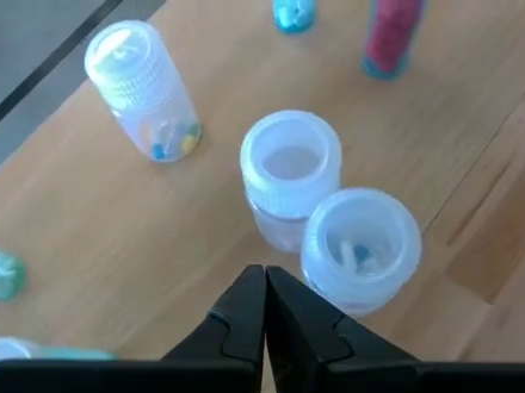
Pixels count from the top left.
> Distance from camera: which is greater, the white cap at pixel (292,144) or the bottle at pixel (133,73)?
The bottle
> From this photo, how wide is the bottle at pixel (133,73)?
3.1 cm
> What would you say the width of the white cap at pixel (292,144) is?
3.1 cm
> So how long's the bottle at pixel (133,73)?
6.5 cm
